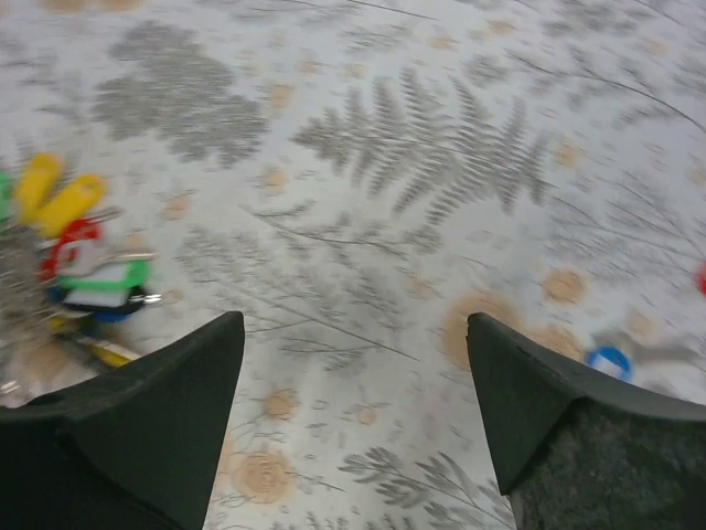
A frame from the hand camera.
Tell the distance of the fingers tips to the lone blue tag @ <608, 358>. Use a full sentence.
From the fingertips, the distance to the lone blue tag @ <608, 358> comes to 16 cm.

